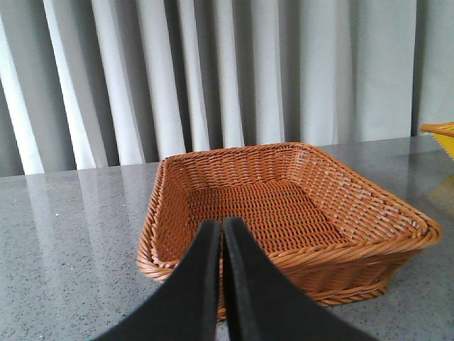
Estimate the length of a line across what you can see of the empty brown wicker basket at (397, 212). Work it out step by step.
Actual span ≈ 26.6 cm
Edge pixels: (151, 199), (435, 242)
Apparent span = √((435 - 151)² + (242 - 199)²) = 287 px
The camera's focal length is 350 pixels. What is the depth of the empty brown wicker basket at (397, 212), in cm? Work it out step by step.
Distance = focal length × actual span / apparent span = 350 × 26.6 / 287 = 32.4 cm
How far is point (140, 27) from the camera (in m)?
0.707
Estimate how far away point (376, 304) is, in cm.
29.1
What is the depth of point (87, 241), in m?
0.436
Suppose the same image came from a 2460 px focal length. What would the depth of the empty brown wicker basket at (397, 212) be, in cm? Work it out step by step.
Distance = focal length × actual span / apparent span = 2460 × 26.6 / 287 = 228.0 cm
